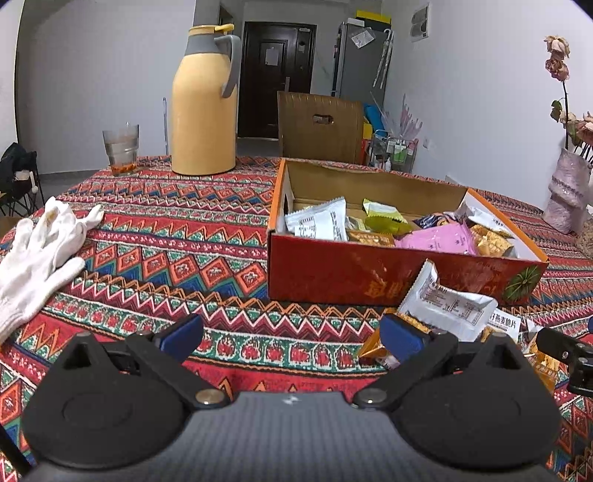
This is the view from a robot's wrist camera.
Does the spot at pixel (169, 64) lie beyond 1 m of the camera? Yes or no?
yes
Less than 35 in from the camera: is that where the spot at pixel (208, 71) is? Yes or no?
yes
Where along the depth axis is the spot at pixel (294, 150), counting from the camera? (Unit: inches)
The camera is 43.7 in from the spot at pixel (294, 150).
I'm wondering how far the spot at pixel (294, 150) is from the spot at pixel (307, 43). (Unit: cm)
Roughly 391.6 cm.
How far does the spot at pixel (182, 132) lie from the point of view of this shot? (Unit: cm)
Depth: 47.6 cm.
